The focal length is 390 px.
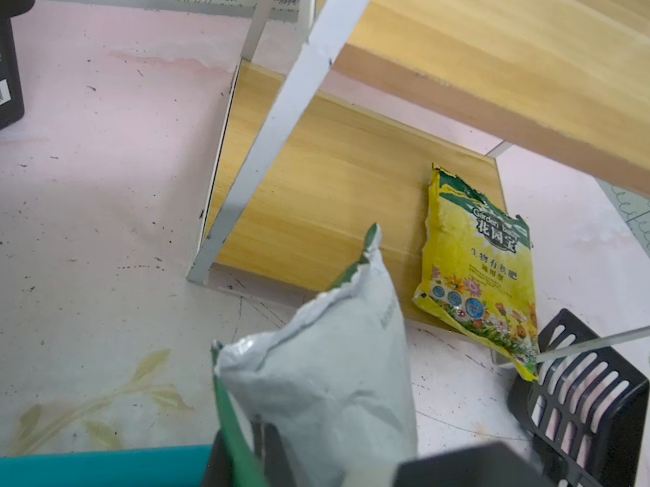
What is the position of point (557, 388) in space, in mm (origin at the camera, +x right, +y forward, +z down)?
(199, 406, 120)

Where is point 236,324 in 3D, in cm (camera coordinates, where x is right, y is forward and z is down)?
(-6.8, 29.0, 5.7)

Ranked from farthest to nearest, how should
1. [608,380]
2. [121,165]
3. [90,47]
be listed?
[608,380]
[90,47]
[121,165]

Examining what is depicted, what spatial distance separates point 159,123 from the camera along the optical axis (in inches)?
12.90

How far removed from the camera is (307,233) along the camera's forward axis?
312 mm

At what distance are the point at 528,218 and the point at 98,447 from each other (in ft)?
1.621

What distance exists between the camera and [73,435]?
0.212 meters

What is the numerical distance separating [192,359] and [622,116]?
0.259 m

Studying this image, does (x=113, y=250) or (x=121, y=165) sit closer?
(x=113, y=250)

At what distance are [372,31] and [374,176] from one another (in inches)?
9.21

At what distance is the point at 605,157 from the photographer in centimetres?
17.4

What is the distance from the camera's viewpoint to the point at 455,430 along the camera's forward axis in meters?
0.345

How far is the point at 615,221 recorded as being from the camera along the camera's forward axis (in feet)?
1.967

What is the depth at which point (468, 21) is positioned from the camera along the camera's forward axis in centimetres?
17.2

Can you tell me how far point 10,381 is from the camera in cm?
20.5

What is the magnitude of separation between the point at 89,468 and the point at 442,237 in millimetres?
289

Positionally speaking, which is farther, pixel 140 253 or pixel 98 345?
pixel 140 253

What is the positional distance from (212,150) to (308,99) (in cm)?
22.7

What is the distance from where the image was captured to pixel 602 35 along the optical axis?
9.01 inches

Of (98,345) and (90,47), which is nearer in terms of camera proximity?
(98,345)

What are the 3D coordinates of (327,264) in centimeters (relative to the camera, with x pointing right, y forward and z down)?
(-0.1, 30.8, 1.5)

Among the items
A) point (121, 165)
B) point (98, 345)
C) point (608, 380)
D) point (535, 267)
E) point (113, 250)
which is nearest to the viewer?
point (98, 345)

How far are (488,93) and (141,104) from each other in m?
0.290
